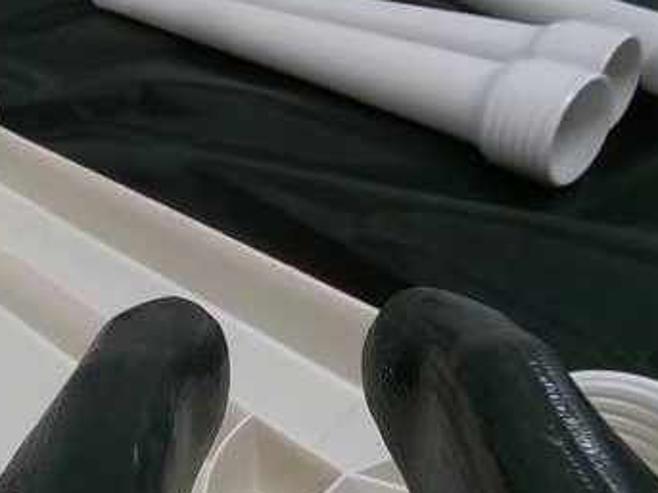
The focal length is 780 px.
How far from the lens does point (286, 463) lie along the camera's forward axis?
195 mm

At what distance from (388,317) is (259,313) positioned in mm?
158

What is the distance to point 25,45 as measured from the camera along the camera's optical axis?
0.480 meters

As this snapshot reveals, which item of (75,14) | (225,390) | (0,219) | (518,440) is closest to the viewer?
(518,440)

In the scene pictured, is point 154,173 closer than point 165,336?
No

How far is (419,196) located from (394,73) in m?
0.073

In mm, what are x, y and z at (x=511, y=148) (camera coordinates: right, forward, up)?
(74, 340, 40)

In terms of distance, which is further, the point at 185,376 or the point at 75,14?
the point at 75,14

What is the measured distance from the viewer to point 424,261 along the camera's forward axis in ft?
0.979

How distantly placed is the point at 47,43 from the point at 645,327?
0.385 meters

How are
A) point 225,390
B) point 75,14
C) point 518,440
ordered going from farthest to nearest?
point 75,14 → point 225,390 → point 518,440

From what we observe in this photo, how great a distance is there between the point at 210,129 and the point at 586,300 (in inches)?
7.72

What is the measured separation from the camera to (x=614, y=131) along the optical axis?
406mm

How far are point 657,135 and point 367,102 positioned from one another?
140 millimetres

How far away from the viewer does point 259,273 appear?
10.02 inches

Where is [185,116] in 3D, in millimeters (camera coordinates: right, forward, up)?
(-74, 400, 67)

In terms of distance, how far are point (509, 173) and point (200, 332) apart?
28.5cm

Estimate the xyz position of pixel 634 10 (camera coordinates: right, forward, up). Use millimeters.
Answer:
(156, 435, 122)

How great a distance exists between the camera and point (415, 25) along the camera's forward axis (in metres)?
0.443

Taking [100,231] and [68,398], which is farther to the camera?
[100,231]

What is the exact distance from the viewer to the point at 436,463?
0.264 ft

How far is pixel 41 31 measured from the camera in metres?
0.504

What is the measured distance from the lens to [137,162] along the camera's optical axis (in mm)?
357
